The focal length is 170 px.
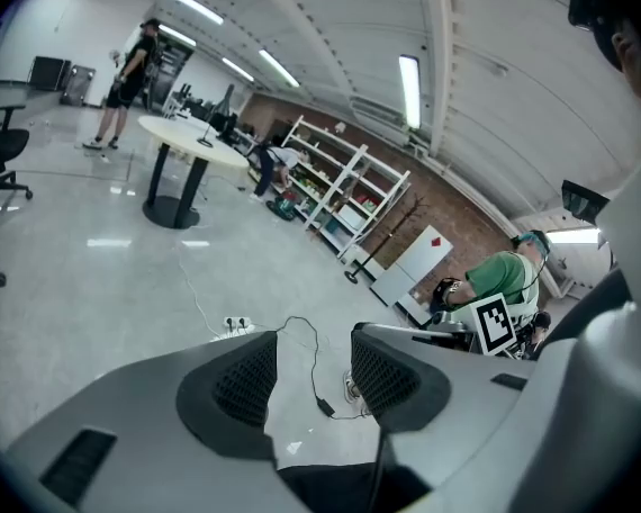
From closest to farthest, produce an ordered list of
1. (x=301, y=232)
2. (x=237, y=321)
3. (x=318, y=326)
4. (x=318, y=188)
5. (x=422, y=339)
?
1. (x=422, y=339)
2. (x=237, y=321)
3. (x=318, y=326)
4. (x=301, y=232)
5. (x=318, y=188)

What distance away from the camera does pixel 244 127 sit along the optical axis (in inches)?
188.86

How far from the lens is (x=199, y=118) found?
213.2 centimetres

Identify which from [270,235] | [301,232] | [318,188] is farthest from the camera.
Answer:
[318,188]

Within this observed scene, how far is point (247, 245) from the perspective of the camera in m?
1.718

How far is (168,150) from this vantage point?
93.8cm

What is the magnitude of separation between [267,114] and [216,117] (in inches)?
106.05

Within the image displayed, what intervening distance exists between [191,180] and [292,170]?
3109 mm

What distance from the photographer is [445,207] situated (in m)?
2.797

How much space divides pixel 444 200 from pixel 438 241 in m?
1.049

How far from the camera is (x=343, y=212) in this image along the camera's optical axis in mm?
3187

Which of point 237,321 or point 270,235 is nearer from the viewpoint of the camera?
point 237,321

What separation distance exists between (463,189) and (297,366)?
359.3 cm

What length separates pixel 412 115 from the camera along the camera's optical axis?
67.32 inches

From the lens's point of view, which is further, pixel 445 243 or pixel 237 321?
pixel 445 243

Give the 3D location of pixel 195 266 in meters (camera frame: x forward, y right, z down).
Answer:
(1.084, -0.929, 0.079)

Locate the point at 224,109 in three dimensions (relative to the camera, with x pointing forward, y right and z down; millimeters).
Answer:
(886, -693, -1074)

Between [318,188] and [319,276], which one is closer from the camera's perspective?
[319,276]

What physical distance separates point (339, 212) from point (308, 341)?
2674 millimetres

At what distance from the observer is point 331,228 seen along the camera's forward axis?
3625mm

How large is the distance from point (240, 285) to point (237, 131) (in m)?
6.021

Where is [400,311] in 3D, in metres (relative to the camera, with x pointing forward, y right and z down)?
(3.251, 1.645, 1.121)

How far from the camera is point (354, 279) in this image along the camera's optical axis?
2862 millimetres
